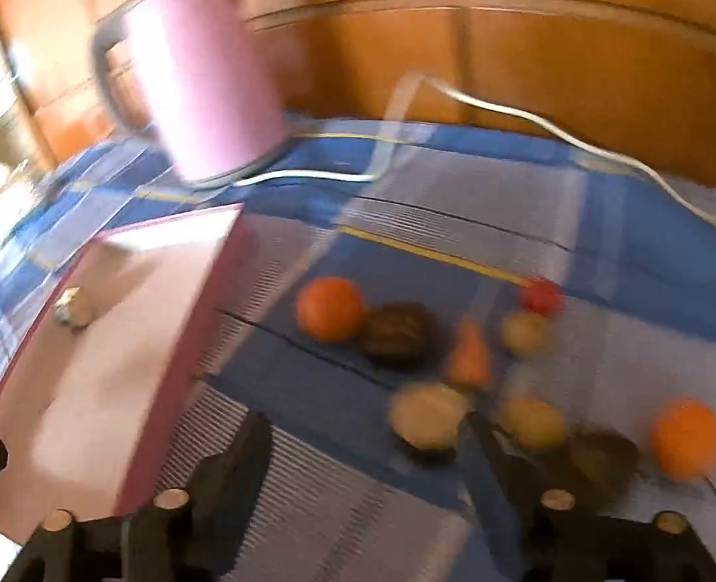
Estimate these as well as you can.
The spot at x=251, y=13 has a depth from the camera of 47 cm.
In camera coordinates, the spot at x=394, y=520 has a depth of 17 cm.
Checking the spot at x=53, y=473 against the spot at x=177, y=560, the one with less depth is the spot at x=177, y=560.
